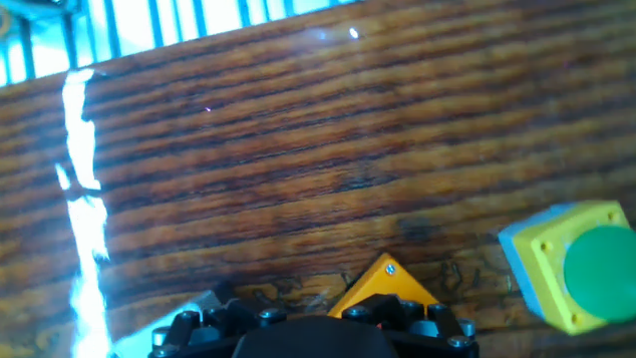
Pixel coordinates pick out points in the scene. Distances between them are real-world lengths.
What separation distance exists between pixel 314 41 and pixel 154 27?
134mm

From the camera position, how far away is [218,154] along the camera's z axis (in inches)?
15.00

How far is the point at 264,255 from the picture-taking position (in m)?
0.382

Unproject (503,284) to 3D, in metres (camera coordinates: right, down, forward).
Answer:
(0.163, 0.092, 0.399)

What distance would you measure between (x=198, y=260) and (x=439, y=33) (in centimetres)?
28.6

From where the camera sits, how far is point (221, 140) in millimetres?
382

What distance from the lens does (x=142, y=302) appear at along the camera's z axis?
0.373 m

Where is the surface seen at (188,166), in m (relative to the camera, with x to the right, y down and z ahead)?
(-0.108, -0.010, 0.379)

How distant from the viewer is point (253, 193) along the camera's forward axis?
383 mm

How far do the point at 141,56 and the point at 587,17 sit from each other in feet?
1.299

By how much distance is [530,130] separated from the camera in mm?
404

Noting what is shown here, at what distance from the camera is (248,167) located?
0.383 meters

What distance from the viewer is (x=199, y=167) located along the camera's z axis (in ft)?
1.245

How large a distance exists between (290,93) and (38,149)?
0.209 meters

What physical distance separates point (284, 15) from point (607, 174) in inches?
12.66

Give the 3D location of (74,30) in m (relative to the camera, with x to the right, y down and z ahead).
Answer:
(-0.200, -0.122, 0.375)

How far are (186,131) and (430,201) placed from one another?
0.713 feet

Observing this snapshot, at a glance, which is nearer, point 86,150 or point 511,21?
point 86,150

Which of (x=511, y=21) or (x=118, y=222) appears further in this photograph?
(x=511, y=21)

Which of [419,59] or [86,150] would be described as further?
[419,59]

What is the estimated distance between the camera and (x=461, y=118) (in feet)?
1.310
